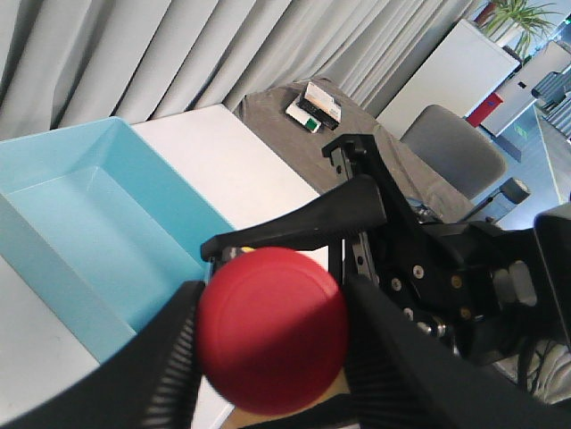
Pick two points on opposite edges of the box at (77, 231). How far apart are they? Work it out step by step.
Real span ≈ 25.2 cm
Edge pixels: (25, 280), (159, 156)
Apparent span = √((159 - 25)² + (280 - 156)²) = 183 px
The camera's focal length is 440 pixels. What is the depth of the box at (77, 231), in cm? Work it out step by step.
Depth = focal length · real span / apparent span = 440 · 25.2 / 183 = 60.6 cm
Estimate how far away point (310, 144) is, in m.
1.286
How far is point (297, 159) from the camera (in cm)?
117.9
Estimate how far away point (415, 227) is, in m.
0.201
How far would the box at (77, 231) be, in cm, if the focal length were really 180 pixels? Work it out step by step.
Depth = focal length · real span / apparent span = 180 · 25.2 / 183 = 24.8 cm
